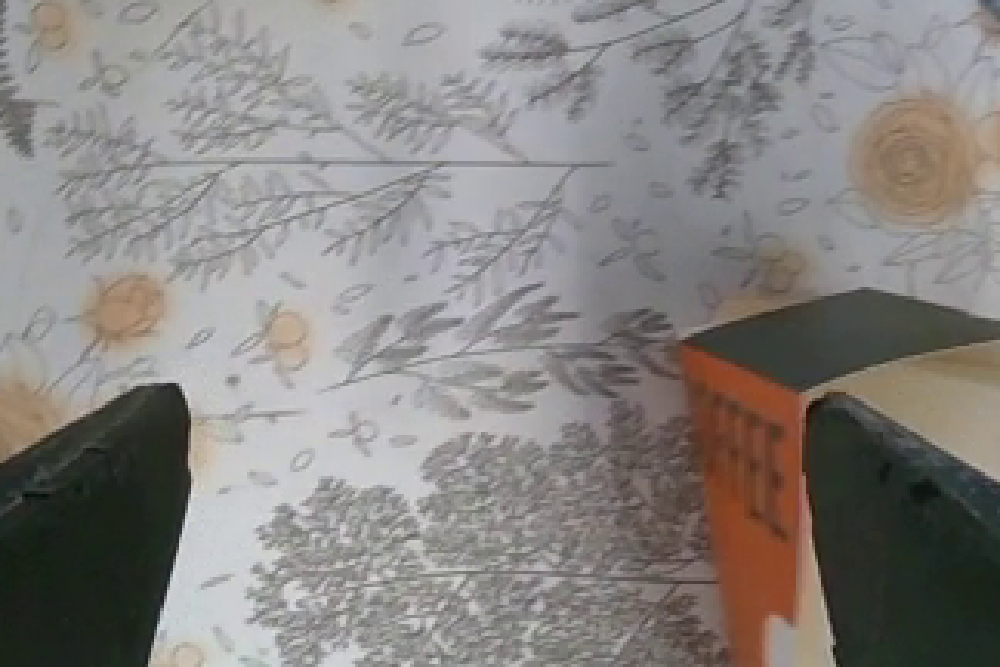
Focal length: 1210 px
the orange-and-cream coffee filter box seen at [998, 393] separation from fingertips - 12.9 centimeters
